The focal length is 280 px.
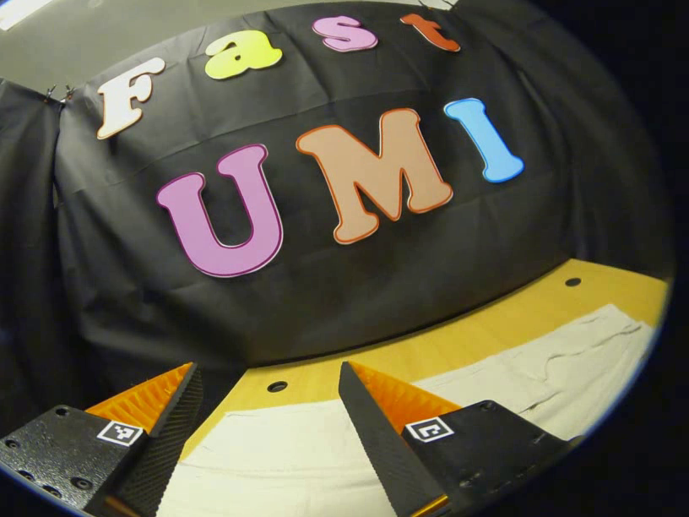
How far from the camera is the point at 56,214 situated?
1.699ft

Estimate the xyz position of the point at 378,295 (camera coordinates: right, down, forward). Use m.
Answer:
(0.093, 0.108, 0.702)

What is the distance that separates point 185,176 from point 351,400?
705mm

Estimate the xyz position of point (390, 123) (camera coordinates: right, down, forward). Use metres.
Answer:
(0.148, -0.400, 0.641)

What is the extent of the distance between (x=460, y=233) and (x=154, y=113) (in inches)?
38.60

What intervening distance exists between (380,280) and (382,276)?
1.1cm

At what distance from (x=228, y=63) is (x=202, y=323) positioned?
90.7 centimetres

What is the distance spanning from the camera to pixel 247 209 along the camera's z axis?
0.618 metres

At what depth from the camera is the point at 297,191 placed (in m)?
0.629

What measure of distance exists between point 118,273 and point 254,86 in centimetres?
76.5

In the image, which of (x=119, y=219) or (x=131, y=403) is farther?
(x=119, y=219)

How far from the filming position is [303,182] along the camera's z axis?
629 mm

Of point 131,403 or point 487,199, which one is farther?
point 487,199

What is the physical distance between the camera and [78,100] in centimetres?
48.7

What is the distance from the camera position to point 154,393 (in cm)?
8.9

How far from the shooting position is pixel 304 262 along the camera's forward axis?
65.6cm

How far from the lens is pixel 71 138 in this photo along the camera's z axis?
506 millimetres

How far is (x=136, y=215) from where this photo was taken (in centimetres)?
59.3

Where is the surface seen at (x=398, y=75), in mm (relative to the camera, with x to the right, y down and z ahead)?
(215, -612, 638)

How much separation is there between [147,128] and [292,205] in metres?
0.541

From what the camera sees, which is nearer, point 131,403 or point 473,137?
point 131,403
